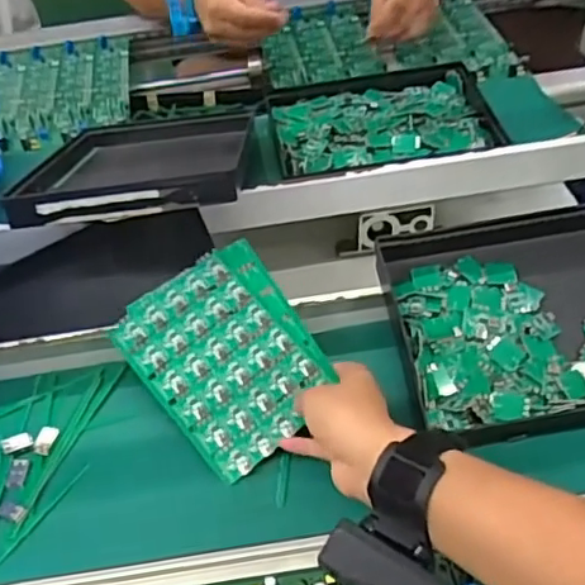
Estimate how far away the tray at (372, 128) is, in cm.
78.4
